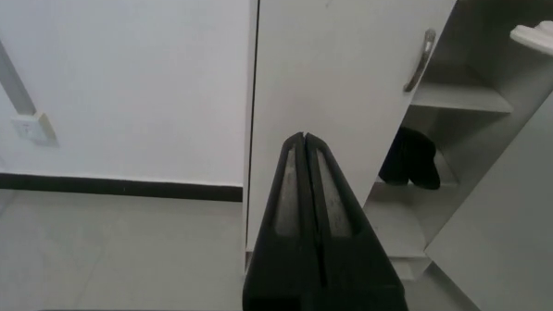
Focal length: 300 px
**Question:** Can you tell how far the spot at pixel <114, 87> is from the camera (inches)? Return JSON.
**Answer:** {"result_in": 28.2}

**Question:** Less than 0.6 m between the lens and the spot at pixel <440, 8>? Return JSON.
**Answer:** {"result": true}

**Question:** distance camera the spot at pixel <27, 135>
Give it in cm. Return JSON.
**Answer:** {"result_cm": 78.2}

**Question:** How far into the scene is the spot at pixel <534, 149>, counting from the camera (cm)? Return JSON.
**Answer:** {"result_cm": 50.1}

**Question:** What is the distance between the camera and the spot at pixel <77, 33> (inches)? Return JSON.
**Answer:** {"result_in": 25.1}

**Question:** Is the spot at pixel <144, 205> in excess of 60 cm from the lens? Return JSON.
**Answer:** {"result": true}

